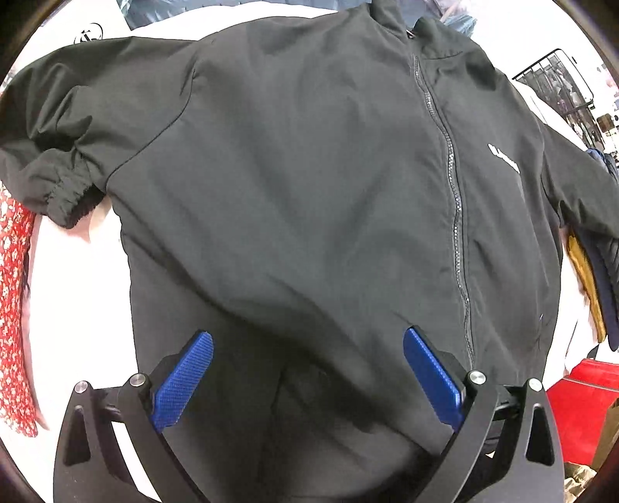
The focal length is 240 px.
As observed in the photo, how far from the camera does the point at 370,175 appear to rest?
0.609ft

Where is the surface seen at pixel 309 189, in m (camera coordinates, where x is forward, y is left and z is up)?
(0.176, -0.001, 0.054)

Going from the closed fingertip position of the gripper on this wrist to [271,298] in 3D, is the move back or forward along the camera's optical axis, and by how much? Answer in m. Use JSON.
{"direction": "forward", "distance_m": 0.032}

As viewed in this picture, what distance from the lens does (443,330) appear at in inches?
7.50

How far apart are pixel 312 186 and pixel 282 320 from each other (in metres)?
0.102

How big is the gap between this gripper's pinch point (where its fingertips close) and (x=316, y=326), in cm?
3.9

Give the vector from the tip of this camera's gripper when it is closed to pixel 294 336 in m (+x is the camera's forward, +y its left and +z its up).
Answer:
(0.034, 0.010, -0.019)

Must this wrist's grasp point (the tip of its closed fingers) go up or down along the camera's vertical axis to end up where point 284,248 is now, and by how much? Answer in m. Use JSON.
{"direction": "up", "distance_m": 0.043}

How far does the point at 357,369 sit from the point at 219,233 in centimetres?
14.5

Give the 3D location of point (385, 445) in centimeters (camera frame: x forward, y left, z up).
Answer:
(18.3, -8.0, -19.2)

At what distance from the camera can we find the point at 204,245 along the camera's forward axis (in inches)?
6.15

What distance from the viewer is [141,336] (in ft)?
0.514

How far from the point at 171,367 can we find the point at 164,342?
0.358ft

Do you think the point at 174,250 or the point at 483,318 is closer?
the point at 174,250

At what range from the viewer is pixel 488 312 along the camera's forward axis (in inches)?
8.04

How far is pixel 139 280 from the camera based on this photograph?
0.160 m

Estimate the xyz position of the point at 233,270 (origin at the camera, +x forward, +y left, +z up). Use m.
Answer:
(0.159, 0.052, -0.007)

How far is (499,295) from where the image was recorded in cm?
20.7

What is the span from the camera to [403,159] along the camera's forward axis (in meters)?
0.192

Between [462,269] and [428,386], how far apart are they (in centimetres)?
16.2

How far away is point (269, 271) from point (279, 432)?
14.1 centimetres

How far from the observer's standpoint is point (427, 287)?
190mm

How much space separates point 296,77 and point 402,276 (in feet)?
0.675

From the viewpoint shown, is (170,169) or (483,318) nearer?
(170,169)
